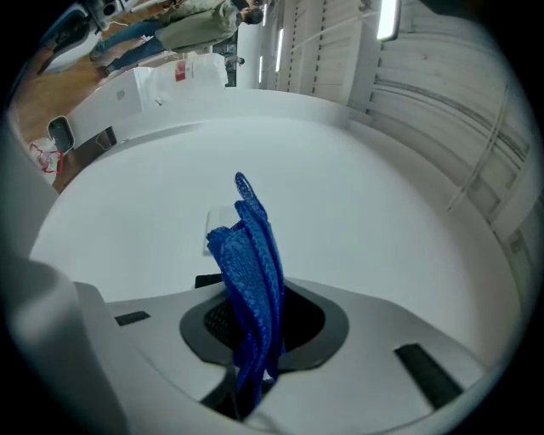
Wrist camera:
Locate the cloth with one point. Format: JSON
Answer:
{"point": [252, 264]}
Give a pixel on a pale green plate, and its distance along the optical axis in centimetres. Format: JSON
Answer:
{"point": null, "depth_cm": null}
